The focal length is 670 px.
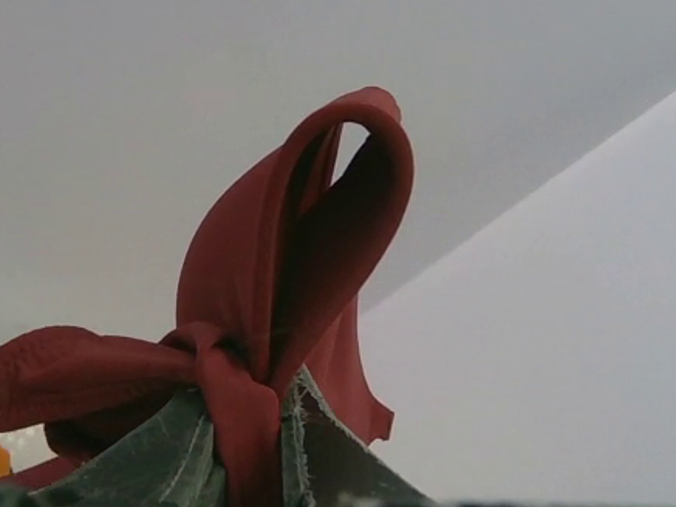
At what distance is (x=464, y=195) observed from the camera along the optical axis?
83.9cm

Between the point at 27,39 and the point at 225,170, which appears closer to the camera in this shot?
the point at 27,39

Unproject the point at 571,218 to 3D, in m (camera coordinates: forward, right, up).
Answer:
(0.887, 0.297, 0.043)

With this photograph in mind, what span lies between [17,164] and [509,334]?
2.042ft

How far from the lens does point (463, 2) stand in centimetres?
59.9

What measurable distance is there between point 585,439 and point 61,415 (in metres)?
0.772

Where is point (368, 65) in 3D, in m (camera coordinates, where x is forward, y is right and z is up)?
(0.610, 0.026, 0.166)

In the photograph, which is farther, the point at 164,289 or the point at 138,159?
the point at 164,289

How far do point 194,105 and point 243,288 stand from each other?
473 millimetres

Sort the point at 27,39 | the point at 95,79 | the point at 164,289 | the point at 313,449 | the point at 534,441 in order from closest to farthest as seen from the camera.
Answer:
the point at 313,449, the point at 27,39, the point at 95,79, the point at 164,289, the point at 534,441

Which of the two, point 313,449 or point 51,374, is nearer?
point 313,449

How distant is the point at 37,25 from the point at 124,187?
173 millimetres

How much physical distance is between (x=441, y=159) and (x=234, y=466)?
27.27 inches

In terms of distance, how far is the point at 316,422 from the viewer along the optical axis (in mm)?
101

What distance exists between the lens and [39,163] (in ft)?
1.741

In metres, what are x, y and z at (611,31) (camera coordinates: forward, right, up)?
(0.714, 0.275, 0.223)

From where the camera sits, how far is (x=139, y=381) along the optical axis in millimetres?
124

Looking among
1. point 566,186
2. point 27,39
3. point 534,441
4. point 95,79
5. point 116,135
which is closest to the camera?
point 27,39

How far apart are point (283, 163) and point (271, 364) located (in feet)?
0.112

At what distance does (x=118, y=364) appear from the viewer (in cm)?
12.5

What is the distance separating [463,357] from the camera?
0.904 meters

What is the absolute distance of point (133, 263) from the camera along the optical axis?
67.4cm

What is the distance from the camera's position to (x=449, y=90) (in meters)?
0.680
